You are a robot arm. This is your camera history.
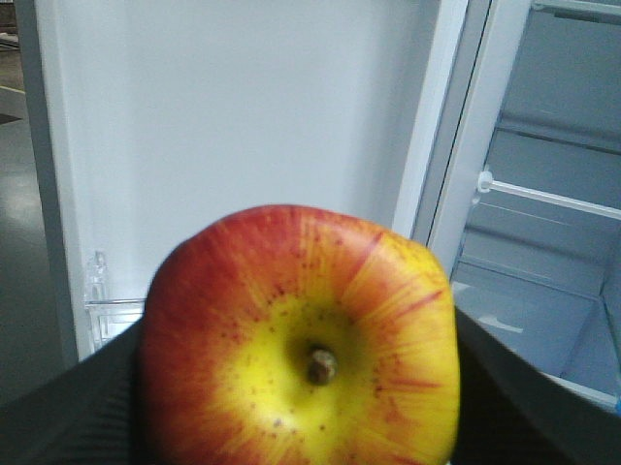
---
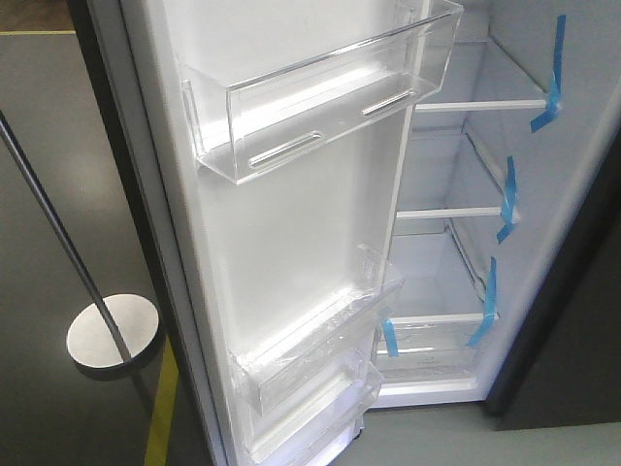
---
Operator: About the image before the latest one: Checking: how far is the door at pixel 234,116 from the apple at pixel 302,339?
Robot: 35.3 centimetres
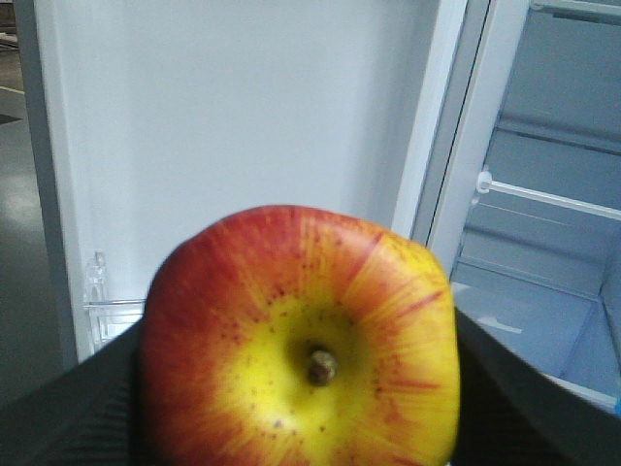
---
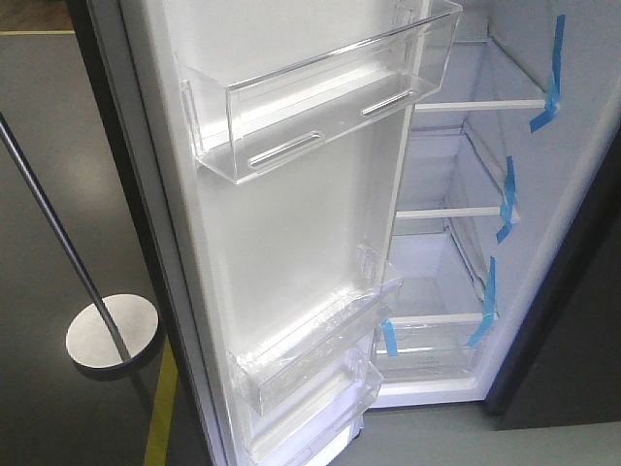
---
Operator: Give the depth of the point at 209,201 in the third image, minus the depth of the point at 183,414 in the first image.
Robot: 38.6 centimetres
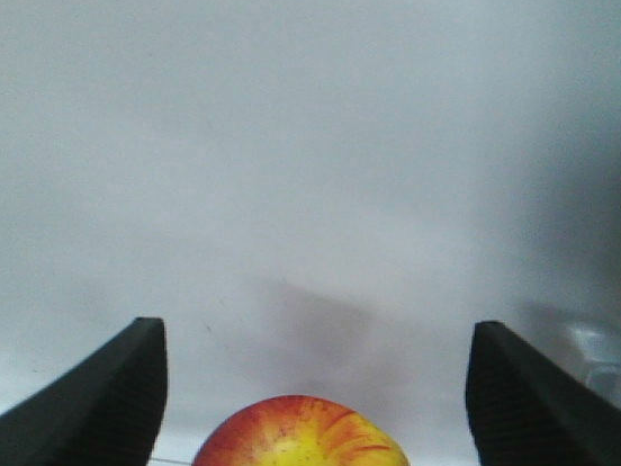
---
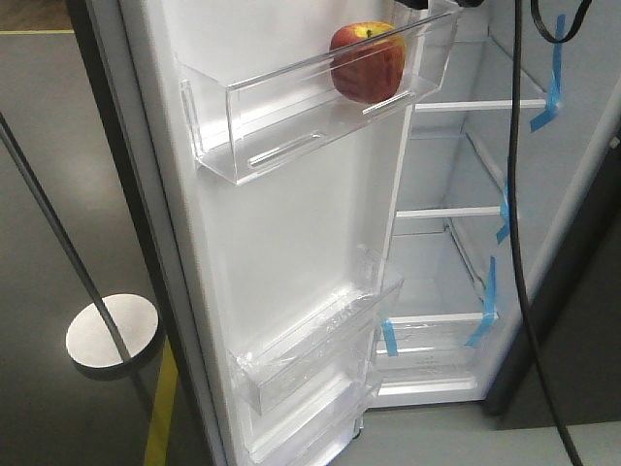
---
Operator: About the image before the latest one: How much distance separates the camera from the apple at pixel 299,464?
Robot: 17.1 centimetres
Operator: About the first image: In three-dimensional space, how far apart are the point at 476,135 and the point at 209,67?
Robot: 28.5 centimetres
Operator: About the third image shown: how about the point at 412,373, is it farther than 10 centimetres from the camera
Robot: no
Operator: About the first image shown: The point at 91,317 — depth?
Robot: 44.8 centimetres
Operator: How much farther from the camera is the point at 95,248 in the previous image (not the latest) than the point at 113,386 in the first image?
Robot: 12.3 centimetres
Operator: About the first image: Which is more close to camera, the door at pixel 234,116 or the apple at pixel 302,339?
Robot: the apple
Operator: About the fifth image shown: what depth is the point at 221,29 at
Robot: 17.3 centimetres
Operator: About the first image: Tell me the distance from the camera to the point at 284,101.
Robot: 41.9 centimetres
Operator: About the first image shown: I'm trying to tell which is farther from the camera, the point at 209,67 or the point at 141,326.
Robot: the point at 209,67
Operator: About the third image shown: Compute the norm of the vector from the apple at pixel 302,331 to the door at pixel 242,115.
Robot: 35.4 centimetres
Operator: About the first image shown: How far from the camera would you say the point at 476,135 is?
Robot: 51.1 centimetres
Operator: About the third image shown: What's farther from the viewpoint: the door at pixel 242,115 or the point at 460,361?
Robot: the door at pixel 242,115
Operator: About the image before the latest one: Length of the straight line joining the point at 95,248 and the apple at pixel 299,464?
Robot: 10.2 centimetres
